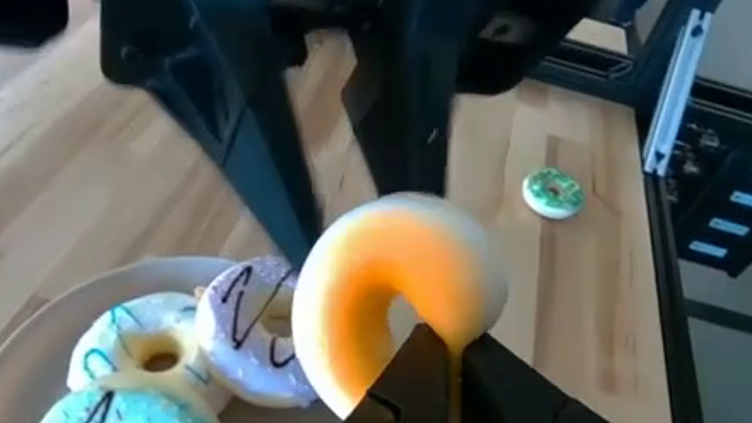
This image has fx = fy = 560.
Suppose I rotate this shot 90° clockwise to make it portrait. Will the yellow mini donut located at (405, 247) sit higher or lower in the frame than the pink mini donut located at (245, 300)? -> lower
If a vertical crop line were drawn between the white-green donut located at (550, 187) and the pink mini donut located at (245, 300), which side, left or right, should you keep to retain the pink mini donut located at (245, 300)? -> left
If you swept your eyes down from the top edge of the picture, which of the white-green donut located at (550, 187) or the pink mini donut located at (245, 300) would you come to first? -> the white-green donut
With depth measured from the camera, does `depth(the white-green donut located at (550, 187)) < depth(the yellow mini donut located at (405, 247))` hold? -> no
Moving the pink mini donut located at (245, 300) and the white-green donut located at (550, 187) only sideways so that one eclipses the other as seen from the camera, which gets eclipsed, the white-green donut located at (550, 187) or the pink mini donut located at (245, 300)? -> the white-green donut
